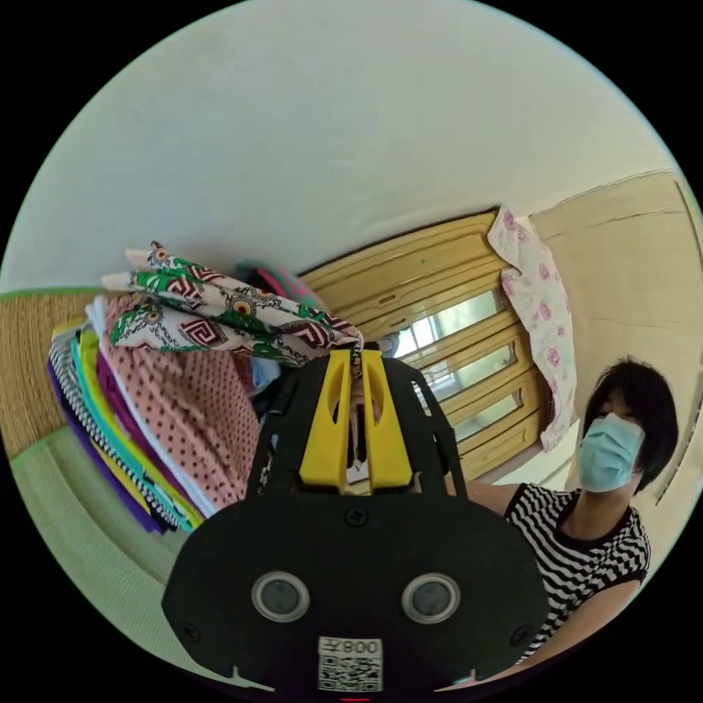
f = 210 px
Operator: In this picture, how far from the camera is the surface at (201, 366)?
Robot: ~347mm
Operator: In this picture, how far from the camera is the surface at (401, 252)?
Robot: ~1066mm
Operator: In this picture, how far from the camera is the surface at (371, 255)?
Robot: ~1090mm
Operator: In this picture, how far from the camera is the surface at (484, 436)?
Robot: ~1282mm
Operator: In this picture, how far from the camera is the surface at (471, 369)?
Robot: ~1221mm
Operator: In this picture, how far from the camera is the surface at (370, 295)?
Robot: ~1144mm
